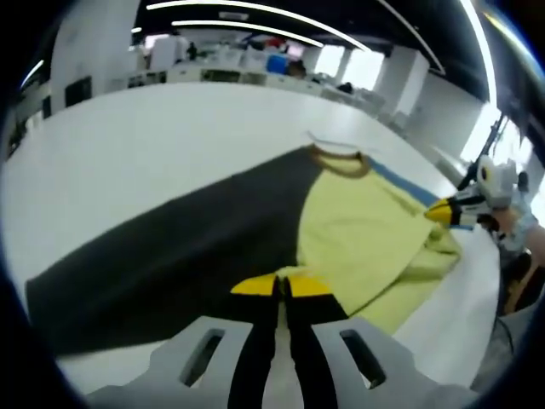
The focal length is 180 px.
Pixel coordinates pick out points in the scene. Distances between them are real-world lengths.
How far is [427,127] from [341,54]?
132.19 inches

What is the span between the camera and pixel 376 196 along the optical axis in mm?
254

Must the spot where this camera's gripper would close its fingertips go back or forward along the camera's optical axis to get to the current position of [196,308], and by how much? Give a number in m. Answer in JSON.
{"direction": "back", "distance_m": 0.027}

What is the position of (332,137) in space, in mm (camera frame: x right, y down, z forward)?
(125, -149, 401)

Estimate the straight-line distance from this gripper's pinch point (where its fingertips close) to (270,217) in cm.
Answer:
5.7

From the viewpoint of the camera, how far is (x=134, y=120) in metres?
0.267

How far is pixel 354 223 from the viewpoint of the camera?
0.193 meters

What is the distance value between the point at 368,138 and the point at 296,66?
6.562 ft

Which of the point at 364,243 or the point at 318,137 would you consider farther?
the point at 318,137

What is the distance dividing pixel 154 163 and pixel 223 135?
0.419ft

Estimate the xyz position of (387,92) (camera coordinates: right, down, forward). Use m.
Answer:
(2.540, -2.535, 3.133)

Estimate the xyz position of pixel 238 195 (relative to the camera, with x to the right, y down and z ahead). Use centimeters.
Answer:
(-4.3, -0.5, 18.2)

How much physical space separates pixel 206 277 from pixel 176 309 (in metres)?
0.034

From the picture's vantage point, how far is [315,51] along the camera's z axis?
4.258m

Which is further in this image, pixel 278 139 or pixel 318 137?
pixel 318 137

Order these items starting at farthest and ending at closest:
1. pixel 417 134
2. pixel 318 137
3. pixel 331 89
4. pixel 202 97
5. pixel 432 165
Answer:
pixel 417 134
pixel 331 89
pixel 432 165
pixel 202 97
pixel 318 137

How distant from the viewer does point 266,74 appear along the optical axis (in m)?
1.761

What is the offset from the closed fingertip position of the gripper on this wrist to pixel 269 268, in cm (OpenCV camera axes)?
(-0.6, 0.3, 1.0)

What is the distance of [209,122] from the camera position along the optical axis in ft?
1.013

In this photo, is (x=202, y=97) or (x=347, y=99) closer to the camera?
(x=202, y=97)

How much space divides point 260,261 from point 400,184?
32.9 cm

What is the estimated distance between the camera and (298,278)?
107 mm

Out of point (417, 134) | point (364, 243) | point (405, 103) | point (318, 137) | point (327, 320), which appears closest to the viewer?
point (327, 320)

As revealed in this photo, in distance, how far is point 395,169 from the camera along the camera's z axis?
379 millimetres

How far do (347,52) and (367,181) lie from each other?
6.191 m

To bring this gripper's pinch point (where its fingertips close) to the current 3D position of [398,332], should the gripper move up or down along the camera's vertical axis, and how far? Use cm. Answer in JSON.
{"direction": "down", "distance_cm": 7.0}

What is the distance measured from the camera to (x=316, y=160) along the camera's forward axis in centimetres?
27.4
